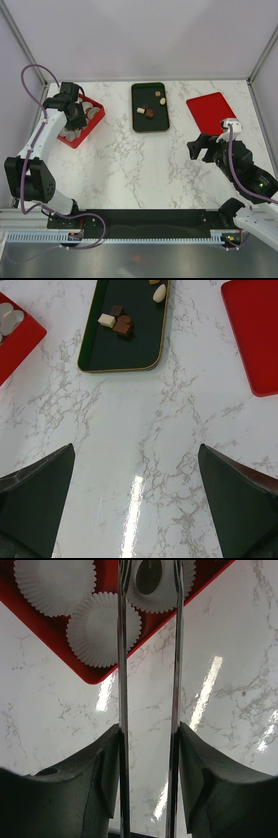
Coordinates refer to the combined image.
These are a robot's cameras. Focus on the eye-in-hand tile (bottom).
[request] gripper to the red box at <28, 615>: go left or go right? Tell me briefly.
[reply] The red box at <28, 615> lies to the gripper's left.
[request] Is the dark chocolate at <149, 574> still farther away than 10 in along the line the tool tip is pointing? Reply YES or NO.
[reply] NO.
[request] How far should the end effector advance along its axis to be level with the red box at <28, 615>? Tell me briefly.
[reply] The gripper's remaining advance to be level with the red box at <28, 615> is 11.8 cm.
